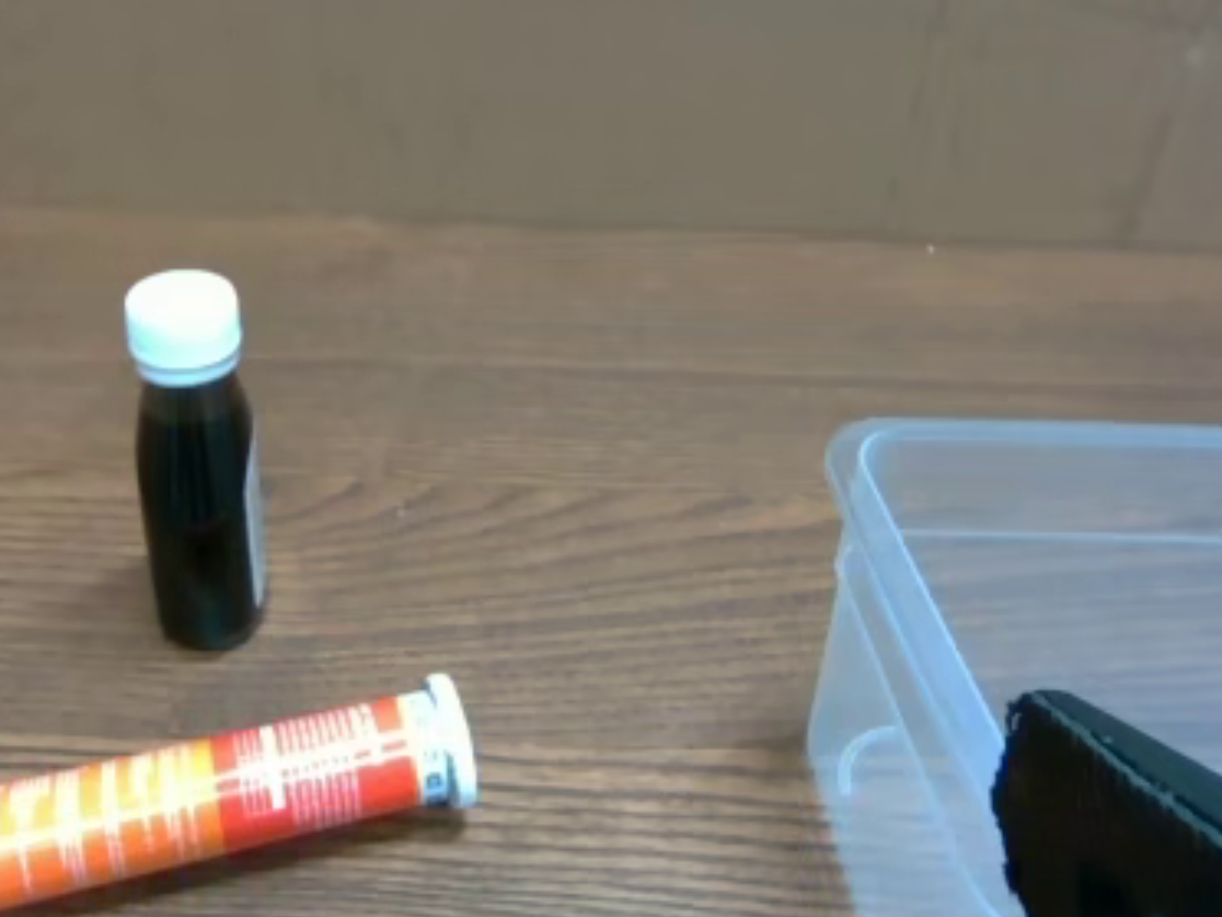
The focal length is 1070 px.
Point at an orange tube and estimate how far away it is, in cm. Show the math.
Position in the image: (123, 820)
Edges: (188, 744), (213, 856)
Size in the image = sqrt((213 - 188)**2 + (856 - 744)**2) = 115 px
Physical size ~ 2.6 cm
Depth = focal length * physical size / size in the image = 1070 * 2.6 / 115 = 24.2 cm
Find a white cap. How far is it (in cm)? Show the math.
Position in the image: (179, 300)
Edges: (129, 328), (241, 328)
Size in the image = 241 - 129 = 112 px
Physical size ~ 2.9 cm
Depth = focal length * physical size / size in the image = 1070 * 2.9 / 112 = 27.7 cm
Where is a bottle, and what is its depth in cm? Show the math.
Position in the image: (202, 491)
Edges: (140, 465), (255, 455)
Size in the image = sqrt((255 - 140)**2 + (465 - 455)**2) = 115 px
Physical size ~ 3.1 cm
Depth = focal length * physical size / size in the image = 1070 * 3.1 / 115 = 28.8 cm
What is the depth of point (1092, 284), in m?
0.586
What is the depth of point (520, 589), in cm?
35.7
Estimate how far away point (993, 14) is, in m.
0.560
